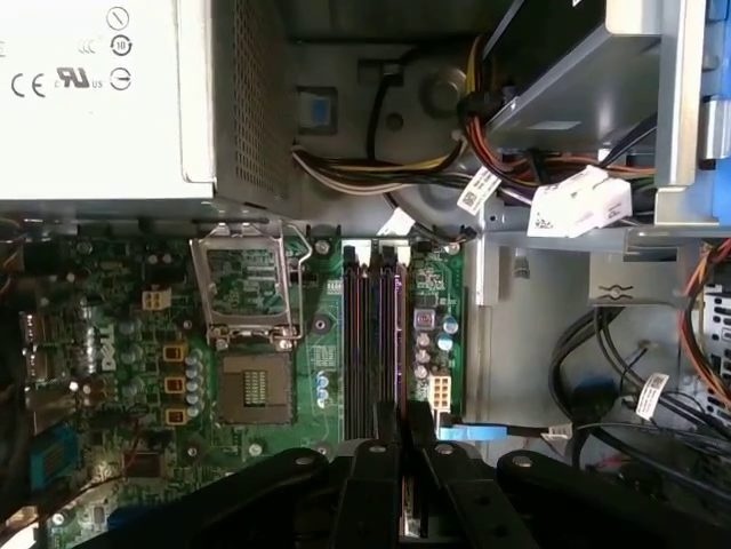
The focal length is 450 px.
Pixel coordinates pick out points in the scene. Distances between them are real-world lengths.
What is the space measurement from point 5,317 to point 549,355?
283 mm

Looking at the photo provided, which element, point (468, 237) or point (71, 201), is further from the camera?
point (468, 237)

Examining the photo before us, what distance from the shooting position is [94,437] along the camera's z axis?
259 mm

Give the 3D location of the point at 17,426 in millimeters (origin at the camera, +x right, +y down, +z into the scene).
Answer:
(-158, 66, 202)

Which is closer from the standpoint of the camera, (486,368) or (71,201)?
(71,201)

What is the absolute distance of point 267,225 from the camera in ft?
0.726

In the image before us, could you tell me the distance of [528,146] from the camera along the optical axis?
0.764ft

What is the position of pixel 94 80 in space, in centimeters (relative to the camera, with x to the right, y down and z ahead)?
(-6.4, -4.6, 10.4)

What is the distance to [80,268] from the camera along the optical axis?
0.250m

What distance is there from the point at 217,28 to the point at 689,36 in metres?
0.108

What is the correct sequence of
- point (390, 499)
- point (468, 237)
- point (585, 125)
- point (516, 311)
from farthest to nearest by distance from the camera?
point (516, 311) → point (468, 237) → point (585, 125) → point (390, 499)

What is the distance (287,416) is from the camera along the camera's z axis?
0.257m

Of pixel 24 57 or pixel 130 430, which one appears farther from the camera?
pixel 130 430

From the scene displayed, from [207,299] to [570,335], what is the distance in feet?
0.687

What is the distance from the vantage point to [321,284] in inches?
9.95

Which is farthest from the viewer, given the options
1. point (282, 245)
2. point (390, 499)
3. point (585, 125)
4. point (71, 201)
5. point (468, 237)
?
point (468, 237)

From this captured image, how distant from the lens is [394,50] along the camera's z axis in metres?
0.250

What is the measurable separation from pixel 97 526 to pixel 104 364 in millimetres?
99

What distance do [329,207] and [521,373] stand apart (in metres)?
0.154

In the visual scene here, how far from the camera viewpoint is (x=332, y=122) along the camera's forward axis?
25.3cm

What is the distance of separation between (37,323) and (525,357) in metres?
0.286

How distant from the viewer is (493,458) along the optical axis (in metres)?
0.278

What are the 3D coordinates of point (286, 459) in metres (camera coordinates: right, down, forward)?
(-0.019, 0.043, 0.107)
